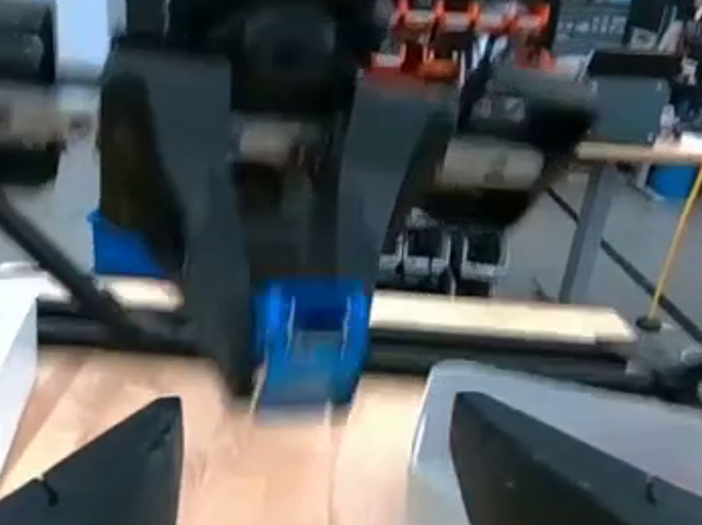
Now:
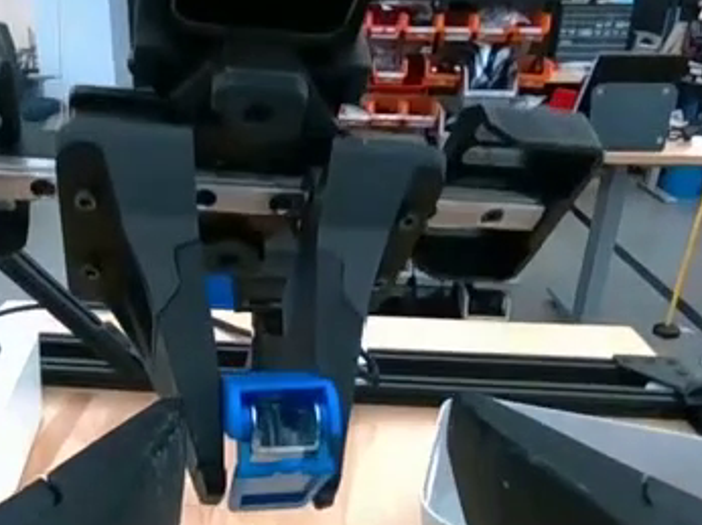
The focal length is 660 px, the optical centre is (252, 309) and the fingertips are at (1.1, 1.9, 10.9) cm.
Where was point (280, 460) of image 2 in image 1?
[307, 365]
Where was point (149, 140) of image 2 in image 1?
[188, 76]
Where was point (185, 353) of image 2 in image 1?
[217, 274]
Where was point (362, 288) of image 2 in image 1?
[378, 224]
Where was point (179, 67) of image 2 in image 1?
[213, 13]
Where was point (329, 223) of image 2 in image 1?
[350, 163]
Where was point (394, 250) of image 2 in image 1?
[409, 190]
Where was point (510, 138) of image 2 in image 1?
[516, 89]
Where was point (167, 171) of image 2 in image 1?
[204, 105]
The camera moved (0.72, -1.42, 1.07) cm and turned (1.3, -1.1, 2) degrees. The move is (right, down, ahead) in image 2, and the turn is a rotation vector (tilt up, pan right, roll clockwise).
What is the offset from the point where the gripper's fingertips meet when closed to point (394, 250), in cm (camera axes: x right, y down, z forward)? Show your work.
In image 1: (409, 190)
Lens distortion: small
Without the rotation = (409, 190) rotated by (-1.3, 1.1, -2) degrees = (418, 199)
Parallax in y = 199 - 250 = -51 px
Pixels from centre = 199 - 309 = -110 px
Depth = (focal length × move down - pixels from centre × move ahead) / parallax = (660 × (-1.42) - (-110) × 1.07) / (-51) = (-937.2 - (-117.7)) / (-51) = -819.5 / (-51) = 16.1 cm
Right of the camera = (x - centre x) × depth / focal length = (394 - 252) × 16.1 / 660 = 3.5 cm
Down from the camera = (y - centre y) × depth / focal length = (250 - 309) × 16.1 / 660 = -1.4 cm
Offset = (right, down, depth) - fingertips = (3.5, -1.4, 16.1) - (1.1, 1.9, 10.9) = (2.4, -3.3, 5.2) cm
Would the fingertips close on that exact spot? no
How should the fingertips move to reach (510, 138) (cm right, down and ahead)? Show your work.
In image 1: (516, 89)
Lens distortion: small
Without the rotation = (516, 89) rotated by (-1.3, 1.1, -2) degrees = (521, 95)
Parallax in y = 95 - 138 = -43 px
Pixels from centre = 95 - 309 = -214 px
Depth = (focal length × move down - pixels from centre × move ahead) / parallax = (660 × (-1.42) - (-214) × 1.07) / (-43) = (-937.2 - (-228.98)) / (-43) = -708.22 / (-43) = 16.5 cm
Right of the camera = (x - centre x) × depth / focal length = (510 - 252) × 16.5 / 660 = 6.5 cm
Down from the camera = (y - centre y) × depth / focal length = (138 - 309) × 16.5 / 660 = -4.3 cm
Offset = (right, down, depth) - fingertips = (6.5, -4.3, 16.5) - (1.1, 1.9, 10.9) = (5.4, -6.2, 5.6) cm
Would the fingertips close on that exact spot? no
